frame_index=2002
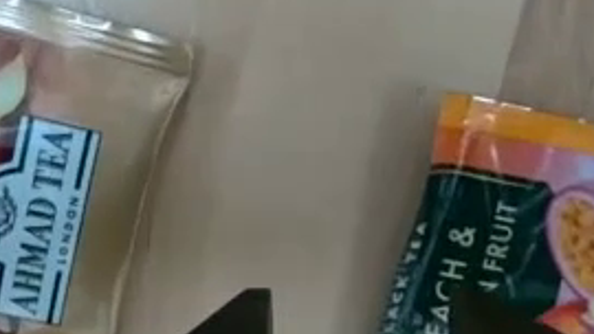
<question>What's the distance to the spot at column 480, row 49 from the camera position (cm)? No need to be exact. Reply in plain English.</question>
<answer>Seen from the camera, the spot at column 480, row 49 lies at a depth of 12 centimeters.</answer>
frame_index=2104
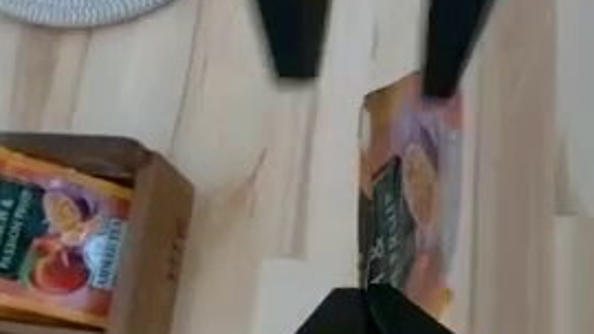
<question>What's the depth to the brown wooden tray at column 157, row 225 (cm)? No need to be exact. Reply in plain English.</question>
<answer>The distance from the camera to the brown wooden tray at column 157, row 225 comes out to 31 centimeters.</answer>
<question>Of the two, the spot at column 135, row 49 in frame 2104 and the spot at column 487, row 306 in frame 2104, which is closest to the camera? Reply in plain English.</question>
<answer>For the spot at column 135, row 49 in frame 2104 versus the spot at column 487, row 306 in frame 2104, closer to the camera is the spot at column 487, row 306 in frame 2104.</answer>
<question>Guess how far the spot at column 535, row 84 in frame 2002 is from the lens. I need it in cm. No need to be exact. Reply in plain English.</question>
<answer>The camera sees the spot at column 535, row 84 in frame 2002 at a depth of 12 centimeters.</answer>
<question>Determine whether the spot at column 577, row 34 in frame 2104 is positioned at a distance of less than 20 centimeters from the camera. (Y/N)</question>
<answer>N</answer>
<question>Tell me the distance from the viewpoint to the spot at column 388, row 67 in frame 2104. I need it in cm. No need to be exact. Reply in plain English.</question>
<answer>The depth of the spot at column 388, row 67 in frame 2104 is 36 centimeters.</answer>
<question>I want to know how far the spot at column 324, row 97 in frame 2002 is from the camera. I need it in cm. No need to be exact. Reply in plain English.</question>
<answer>The depth of the spot at column 324, row 97 in frame 2002 is 12 centimeters.</answer>
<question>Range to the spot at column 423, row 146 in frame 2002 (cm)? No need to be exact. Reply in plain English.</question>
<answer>The distance from the camera to the spot at column 423, row 146 in frame 2002 is 12 centimeters.</answer>
